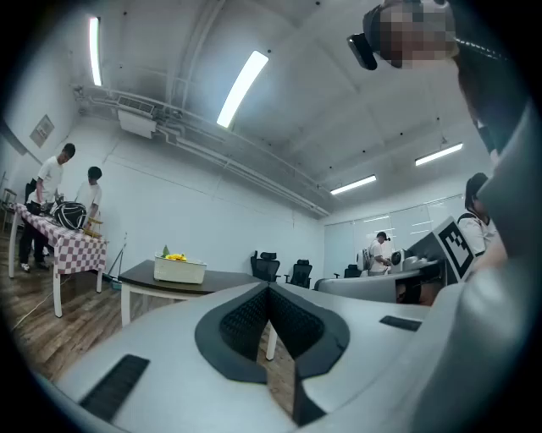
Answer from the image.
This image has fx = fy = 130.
point 246,122 depth from viewpoint: 2.38 m
pixel of the white basket: 179,269
